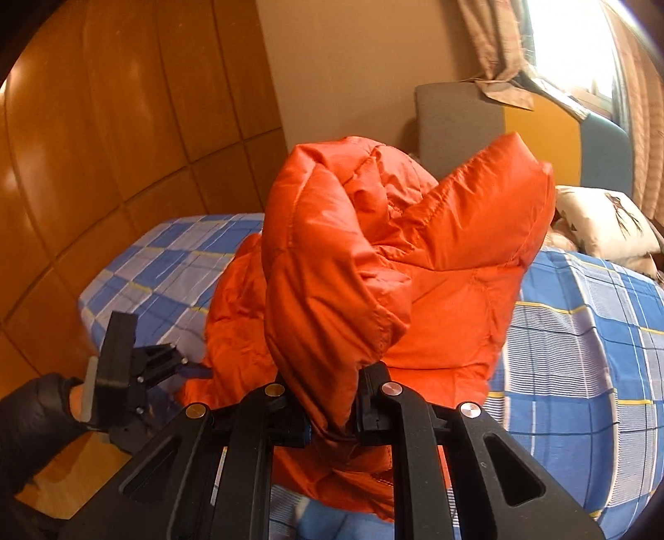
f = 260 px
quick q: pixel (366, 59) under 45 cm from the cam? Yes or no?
no
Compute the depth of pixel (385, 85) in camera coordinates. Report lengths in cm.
about 111.7 cm
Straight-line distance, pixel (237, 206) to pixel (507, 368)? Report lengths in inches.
about 56.0 in
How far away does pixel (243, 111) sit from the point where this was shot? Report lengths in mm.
about 1206 mm
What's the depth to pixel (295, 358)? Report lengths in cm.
about 7.4 cm
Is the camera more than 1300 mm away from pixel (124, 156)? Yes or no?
no
